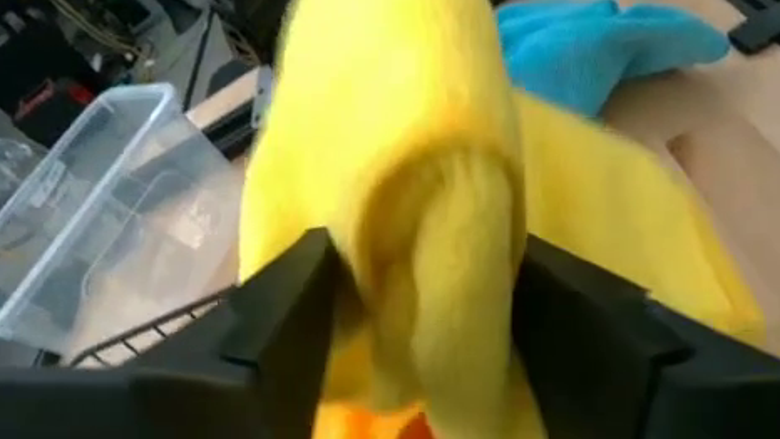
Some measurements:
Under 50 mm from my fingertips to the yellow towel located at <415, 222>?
Yes.
